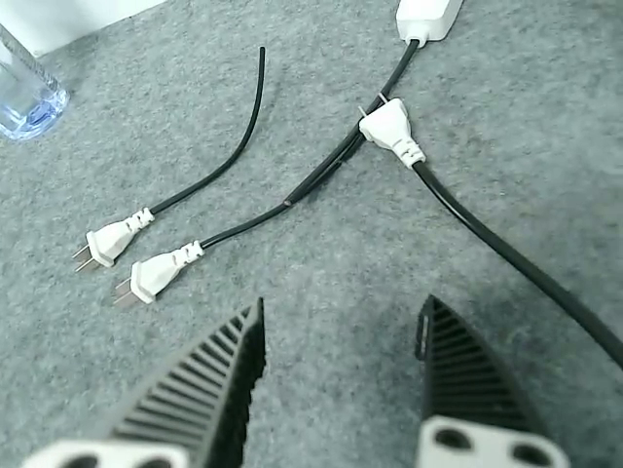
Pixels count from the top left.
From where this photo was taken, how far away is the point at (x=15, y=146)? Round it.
Approximately 35 centimeters.
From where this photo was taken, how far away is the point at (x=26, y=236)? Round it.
Approximately 29 centimeters.
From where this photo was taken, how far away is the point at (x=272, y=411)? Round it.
Approximately 18 centimeters.
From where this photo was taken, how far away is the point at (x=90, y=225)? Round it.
Approximately 27 centimeters.
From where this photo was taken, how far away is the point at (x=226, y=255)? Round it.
Approximately 22 centimeters.
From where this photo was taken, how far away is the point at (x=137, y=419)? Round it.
Approximately 8 centimeters.
